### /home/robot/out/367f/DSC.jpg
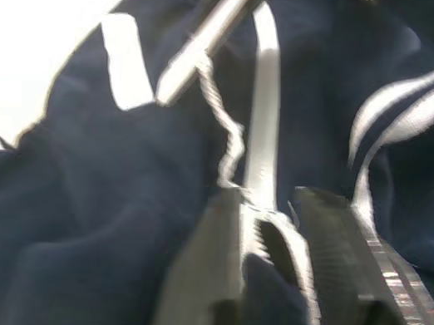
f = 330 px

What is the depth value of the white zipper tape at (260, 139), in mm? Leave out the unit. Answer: 133
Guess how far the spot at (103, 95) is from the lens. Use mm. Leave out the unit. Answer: 152
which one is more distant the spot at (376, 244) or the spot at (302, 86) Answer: spot at (302, 86)
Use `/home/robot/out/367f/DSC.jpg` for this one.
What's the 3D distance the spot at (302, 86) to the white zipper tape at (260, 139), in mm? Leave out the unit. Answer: 37
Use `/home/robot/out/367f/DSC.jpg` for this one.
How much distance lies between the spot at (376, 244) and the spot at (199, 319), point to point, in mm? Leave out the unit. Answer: 37
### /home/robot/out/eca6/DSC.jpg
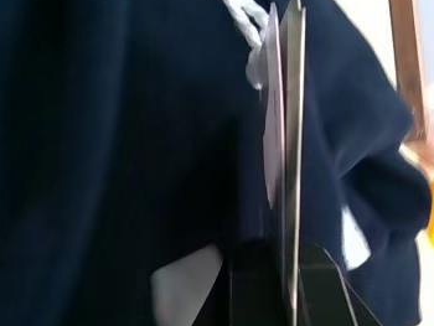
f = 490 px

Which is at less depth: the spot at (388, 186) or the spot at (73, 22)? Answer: spot at (73, 22)
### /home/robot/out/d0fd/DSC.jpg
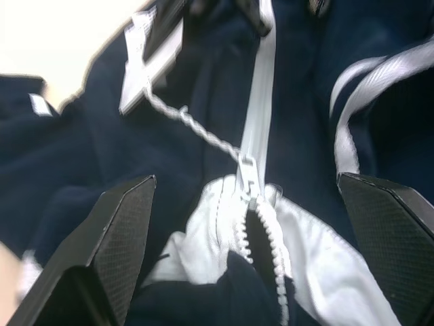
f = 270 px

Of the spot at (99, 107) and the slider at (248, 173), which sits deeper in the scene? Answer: spot at (99, 107)
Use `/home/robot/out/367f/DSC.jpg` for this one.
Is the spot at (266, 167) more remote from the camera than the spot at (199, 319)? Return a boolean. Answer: True
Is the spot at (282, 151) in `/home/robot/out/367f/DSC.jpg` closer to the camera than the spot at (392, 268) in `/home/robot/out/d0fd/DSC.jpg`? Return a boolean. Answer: False
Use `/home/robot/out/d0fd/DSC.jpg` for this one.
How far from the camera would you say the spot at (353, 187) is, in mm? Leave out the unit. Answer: 92
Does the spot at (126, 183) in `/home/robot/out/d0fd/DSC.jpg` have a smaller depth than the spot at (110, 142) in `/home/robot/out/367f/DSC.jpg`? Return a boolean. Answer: True
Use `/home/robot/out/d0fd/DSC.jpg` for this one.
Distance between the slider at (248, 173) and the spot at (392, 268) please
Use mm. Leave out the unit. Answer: 90
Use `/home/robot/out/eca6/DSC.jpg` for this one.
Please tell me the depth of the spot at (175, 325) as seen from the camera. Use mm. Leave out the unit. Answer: 105
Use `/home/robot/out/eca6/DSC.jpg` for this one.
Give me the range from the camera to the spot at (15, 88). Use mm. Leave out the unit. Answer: 86
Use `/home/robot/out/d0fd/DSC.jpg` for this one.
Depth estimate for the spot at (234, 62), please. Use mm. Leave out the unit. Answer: 197
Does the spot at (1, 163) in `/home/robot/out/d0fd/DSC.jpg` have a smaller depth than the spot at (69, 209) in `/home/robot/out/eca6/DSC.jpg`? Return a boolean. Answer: False
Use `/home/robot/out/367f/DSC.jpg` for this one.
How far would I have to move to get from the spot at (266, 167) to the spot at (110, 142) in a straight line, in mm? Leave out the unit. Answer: 64
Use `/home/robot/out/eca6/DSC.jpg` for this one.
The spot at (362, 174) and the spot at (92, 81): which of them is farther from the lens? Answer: spot at (362, 174)
